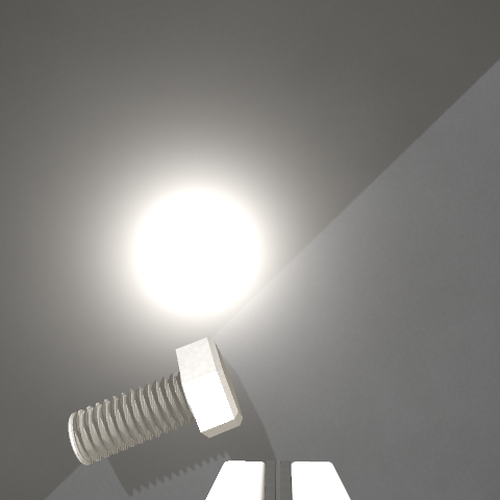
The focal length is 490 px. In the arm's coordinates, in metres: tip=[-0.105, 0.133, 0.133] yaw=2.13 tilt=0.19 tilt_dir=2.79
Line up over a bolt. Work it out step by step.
Bolt: pixel (160, 406)
Where the gripper would land: (255, 399)
Gap right in the image ≈ -0.022 m
Gap up in the image ≈ 0.004 m
Image right, in the arm's axes = (cos(yaw), sin(yaw)) = (cos(2.13), sin(2.13)) = (-0.531, 0.848)
Image up, in the arm's axes = (-sin(yaw), cos(yaw)) = (-0.848, -0.531)
Move = gap right × image right + gap up × image up = -0.022 × (-0.531, 0.848) + 0.004 × (-0.848, -0.531) = (0.008, -0.021) m
New position = tip + move = (-0.105, 0.133) + (0.008, -0.021) = (-0.097, 0.112) m
Length of the move = √(0.008² + (-0.021)²) = 0.022 m
Lined up already (within 0.02 m)? 0.022 ≥ 0.02, so no
